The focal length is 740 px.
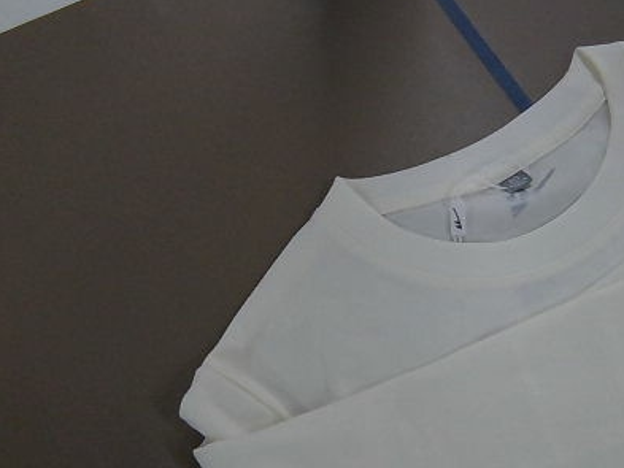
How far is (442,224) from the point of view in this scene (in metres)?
0.39

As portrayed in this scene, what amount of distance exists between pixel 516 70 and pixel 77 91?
10.13 inches

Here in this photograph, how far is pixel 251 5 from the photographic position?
1.528ft

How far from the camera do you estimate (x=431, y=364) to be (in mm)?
358

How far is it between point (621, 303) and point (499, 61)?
163mm

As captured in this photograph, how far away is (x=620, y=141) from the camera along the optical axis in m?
0.40

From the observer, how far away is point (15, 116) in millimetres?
444

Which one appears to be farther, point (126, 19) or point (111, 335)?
point (126, 19)

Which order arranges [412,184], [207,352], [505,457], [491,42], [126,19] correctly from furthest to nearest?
[126,19] > [491,42] > [412,184] > [207,352] > [505,457]

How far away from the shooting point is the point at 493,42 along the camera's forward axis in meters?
0.44

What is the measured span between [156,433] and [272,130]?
6.96 inches

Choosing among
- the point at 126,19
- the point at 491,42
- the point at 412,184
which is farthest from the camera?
the point at 126,19

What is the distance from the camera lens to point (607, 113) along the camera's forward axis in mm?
411

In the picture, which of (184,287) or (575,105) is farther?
(575,105)

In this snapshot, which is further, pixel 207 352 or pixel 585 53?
pixel 585 53

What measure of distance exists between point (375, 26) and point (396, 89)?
0.05 metres

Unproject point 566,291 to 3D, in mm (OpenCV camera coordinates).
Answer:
(130, 29, 368)

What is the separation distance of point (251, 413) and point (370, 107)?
7.38 inches

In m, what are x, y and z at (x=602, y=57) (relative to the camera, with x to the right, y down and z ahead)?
(0.169, -0.103, 0.423)

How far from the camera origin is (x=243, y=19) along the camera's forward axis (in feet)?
1.52

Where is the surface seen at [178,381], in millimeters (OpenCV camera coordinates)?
(-65, 73, 369)

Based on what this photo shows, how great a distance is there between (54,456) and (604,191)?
310 millimetres

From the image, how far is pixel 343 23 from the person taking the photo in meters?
0.46
